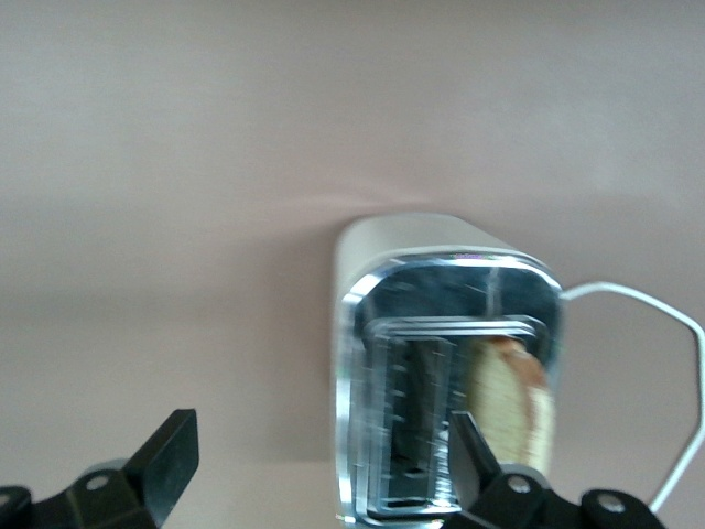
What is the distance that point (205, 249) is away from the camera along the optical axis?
43.2 cm

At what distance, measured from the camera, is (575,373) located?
0.506 metres

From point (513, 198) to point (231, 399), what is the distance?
37.8cm

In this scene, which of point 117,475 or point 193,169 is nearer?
point 117,475

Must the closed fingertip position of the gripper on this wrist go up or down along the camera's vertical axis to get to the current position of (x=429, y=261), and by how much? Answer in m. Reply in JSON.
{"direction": "up", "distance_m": 0.063}

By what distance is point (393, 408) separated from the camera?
1.002 feet

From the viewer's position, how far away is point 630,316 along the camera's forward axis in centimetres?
49.1

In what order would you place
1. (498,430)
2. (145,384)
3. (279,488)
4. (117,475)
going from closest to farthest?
(117,475) → (498,430) → (145,384) → (279,488)

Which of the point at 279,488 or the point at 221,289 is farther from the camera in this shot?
the point at 279,488

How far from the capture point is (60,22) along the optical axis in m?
0.369

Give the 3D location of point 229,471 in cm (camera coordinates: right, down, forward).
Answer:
(-15.0, 24.5, 50.6)

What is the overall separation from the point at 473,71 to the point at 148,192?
0.335 m

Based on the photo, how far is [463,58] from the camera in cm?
40.3

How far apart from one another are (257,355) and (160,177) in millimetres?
208

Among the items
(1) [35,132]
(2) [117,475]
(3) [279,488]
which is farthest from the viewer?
(3) [279,488]

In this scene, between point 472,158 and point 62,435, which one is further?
point 62,435

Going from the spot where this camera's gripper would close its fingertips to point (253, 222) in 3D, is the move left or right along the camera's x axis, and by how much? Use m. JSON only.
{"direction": "left", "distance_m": 0.091}

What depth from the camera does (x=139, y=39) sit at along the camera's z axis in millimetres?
377

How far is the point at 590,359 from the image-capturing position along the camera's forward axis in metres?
0.502

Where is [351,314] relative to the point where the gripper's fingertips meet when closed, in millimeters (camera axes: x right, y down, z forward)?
(9, -29, 109)

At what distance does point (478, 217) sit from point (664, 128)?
21.1 centimetres

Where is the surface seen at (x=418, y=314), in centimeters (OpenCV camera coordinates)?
(4.0, 3.1, 27.3)

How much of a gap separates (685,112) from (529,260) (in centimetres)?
31.4

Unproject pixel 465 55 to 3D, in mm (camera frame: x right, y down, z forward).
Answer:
(105, -200, 402)

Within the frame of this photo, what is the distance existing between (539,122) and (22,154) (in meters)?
0.498

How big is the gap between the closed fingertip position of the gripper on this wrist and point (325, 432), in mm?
365

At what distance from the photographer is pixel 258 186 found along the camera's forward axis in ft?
1.376
